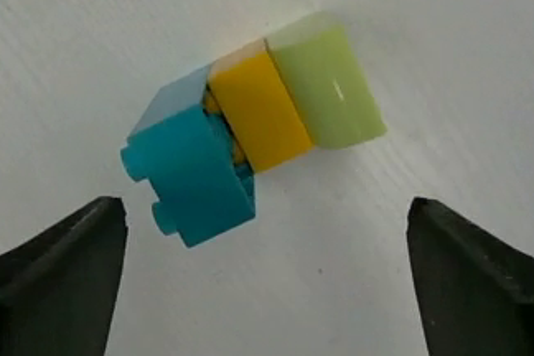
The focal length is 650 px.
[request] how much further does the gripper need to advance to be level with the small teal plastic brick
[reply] 0.5 in
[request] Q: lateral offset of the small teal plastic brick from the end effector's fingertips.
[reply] left by 0.8 in
